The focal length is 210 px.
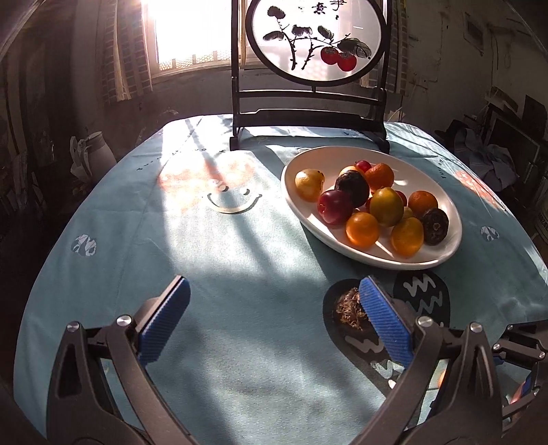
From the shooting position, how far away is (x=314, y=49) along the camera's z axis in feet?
1.11

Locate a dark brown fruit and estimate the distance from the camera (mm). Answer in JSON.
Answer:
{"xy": [349, 310], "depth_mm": 147}

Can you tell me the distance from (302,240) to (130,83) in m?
1.12

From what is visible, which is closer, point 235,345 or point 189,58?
point 235,345

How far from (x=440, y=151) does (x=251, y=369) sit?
25.63 inches

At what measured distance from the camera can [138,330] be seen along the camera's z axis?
0.06m

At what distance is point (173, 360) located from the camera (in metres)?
0.12

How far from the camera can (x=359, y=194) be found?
23.2 centimetres

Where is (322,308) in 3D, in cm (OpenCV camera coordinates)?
(4.2, 7.9, 16.7)

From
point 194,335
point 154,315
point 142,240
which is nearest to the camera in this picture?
point 154,315

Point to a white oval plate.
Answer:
[301, 164]

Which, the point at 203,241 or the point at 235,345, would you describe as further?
the point at 203,241

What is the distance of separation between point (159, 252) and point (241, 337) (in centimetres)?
12.6

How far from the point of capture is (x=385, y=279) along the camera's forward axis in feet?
0.60

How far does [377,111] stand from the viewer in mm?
430

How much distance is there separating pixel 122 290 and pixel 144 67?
1082 mm

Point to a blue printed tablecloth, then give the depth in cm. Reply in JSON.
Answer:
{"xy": [223, 260], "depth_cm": 20.1}

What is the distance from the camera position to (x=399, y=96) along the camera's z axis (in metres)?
0.89

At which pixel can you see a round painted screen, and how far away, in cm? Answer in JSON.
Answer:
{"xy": [315, 38], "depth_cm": 32.0}

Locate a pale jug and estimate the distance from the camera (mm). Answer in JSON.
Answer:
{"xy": [99, 151], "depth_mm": 621}

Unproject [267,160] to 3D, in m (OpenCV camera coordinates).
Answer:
(-0.012, -0.096, 0.350)

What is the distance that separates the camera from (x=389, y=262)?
0.515 ft
